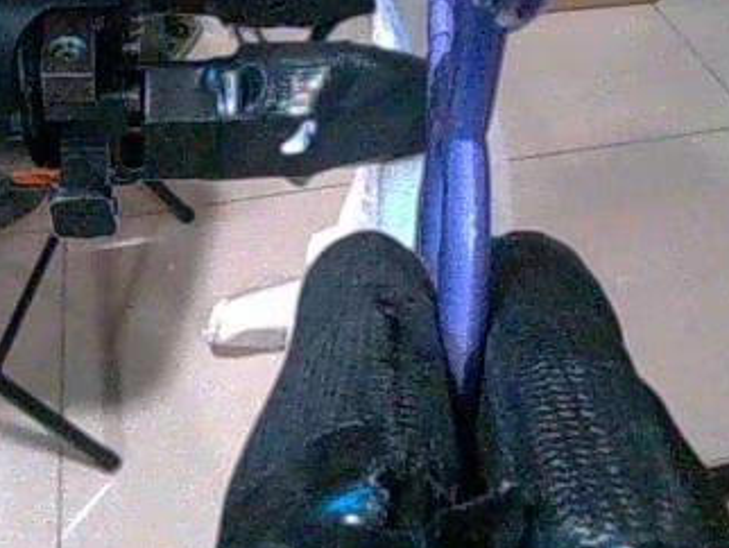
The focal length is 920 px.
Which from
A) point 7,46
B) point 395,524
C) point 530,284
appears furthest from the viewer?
point 7,46

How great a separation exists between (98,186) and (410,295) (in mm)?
113

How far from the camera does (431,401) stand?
0.07 metres

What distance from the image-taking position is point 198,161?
16.6 cm

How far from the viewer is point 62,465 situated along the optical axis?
1.03m

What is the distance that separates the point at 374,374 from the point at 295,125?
0.10 meters

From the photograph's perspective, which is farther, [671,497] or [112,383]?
[112,383]

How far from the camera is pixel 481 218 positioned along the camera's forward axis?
84mm

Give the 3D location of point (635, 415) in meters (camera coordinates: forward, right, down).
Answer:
(0.067, 0.019, 0.010)

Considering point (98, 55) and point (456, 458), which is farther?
point (98, 55)

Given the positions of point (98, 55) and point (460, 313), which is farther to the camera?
point (98, 55)

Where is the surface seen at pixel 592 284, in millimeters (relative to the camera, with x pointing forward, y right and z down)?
(86, 21, 1)

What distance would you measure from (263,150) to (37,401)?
940mm

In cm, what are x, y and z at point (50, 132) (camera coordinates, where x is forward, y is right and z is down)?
(16.6, -5.7, -2.6)

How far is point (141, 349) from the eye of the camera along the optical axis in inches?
43.87

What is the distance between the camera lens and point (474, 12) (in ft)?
0.25

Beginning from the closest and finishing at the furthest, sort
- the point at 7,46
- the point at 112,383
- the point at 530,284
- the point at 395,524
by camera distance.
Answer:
1. the point at 395,524
2. the point at 530,284
3. the point at 7,46
4. the point at 112,383

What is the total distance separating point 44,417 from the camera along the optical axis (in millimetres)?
1021

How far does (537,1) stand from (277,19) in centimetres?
15.4

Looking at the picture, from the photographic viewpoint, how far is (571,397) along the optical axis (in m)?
0.07

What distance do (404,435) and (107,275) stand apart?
1178mm

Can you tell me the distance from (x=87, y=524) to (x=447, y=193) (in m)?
0.99

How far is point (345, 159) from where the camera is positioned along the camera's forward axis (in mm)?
168
